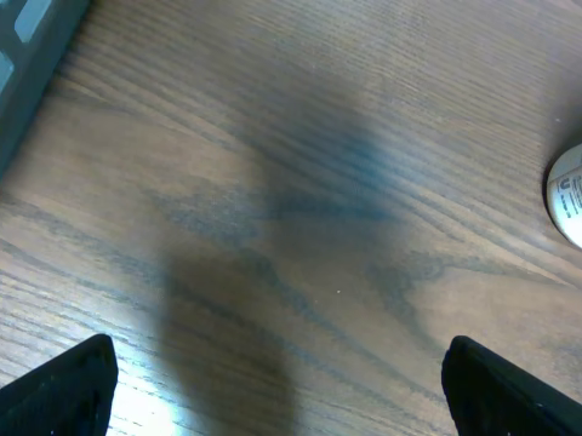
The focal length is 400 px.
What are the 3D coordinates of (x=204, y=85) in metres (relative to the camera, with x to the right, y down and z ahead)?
(-0.046, -0.070, 0.205)

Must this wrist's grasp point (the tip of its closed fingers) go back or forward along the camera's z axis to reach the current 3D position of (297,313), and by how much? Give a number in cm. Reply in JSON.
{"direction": "forward", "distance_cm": 9.6}

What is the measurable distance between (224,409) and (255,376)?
0.02m

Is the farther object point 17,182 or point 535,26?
point 535,26

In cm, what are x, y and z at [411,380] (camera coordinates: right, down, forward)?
(5.9, 8.1, 19.6)

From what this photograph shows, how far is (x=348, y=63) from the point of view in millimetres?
224

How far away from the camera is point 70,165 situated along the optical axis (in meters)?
0.18

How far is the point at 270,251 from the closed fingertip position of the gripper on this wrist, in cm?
10.1

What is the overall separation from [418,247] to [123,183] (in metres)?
0.15

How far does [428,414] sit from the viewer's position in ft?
0.64

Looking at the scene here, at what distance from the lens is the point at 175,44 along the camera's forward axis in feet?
0.68

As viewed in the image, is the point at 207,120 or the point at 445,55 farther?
the point at 445,55

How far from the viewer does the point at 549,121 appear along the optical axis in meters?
0.24

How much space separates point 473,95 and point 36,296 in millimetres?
255

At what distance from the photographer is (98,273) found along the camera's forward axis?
17.7 centimetres

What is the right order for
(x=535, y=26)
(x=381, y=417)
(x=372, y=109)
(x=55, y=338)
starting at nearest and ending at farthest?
(x=55, y=338) → (x=381, y=417) → (x=372, y=109) → (x=535, y=26)

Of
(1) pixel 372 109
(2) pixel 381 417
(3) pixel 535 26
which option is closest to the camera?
(2) pixel 381 417

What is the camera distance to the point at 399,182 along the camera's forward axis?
0.21 m

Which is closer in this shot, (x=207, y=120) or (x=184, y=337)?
(x=184, y=337)

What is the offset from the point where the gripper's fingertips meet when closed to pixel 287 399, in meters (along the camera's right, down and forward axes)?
(0.003, 0.051, 0.088)

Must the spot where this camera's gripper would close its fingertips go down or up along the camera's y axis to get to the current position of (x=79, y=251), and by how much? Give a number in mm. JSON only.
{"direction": "up", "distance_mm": 19}

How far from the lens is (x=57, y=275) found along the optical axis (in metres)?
0.17

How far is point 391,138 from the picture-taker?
0.22 meters

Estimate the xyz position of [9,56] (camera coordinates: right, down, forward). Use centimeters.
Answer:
(-10.9, -6.3, 14.7)

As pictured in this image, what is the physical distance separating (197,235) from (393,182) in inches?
4.23

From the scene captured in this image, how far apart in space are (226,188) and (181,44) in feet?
0.27

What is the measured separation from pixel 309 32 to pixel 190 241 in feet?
0.44
